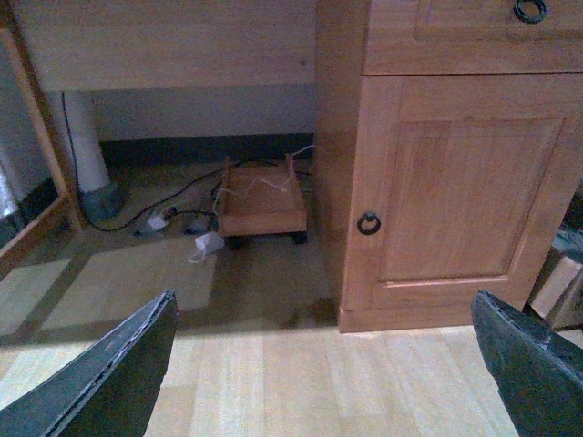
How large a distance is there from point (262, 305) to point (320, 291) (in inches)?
6.02

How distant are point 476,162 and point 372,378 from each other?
1.460ft

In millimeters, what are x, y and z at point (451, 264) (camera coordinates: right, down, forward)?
(310, 81, 702)

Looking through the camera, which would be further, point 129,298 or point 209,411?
point 129,298

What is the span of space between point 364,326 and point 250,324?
257 mm

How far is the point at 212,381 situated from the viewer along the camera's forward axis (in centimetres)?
69.5

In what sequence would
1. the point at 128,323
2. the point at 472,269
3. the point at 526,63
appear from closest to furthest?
the point at 128,323 < the point at 526,63 < the point at 472,269

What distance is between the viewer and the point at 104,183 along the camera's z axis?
1241 millimetres

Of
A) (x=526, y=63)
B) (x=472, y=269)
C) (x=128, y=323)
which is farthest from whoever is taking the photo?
(x=472, y=269)

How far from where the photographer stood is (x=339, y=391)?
0.677 metres

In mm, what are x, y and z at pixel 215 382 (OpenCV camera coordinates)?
(-146, 307, 693)

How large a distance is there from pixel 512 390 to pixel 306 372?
680mm

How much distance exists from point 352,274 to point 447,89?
1.168 ft

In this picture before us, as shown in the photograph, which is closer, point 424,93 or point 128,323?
point 128,323

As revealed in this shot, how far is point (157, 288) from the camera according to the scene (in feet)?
3.086

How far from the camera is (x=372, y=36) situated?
496mm

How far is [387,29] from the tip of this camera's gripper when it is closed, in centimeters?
50.6

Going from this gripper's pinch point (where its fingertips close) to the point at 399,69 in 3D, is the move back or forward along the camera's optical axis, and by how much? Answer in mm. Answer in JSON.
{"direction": "forward", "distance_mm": 426}

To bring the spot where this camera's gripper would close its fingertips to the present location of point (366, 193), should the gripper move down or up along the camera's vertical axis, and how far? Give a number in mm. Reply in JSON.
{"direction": "up", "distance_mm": 74}

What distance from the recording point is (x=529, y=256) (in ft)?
2.318

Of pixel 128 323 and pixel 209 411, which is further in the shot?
pixel 209 411

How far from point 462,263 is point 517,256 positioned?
4.42 inches

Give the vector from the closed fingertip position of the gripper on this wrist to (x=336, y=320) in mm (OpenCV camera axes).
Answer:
(95, 202, 737)

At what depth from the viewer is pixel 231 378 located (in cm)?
70.2

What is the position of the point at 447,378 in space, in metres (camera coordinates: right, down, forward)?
(0.306, 0.305, 0.707)

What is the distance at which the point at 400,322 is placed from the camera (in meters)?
0.745

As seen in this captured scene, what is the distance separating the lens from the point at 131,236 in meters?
1.182
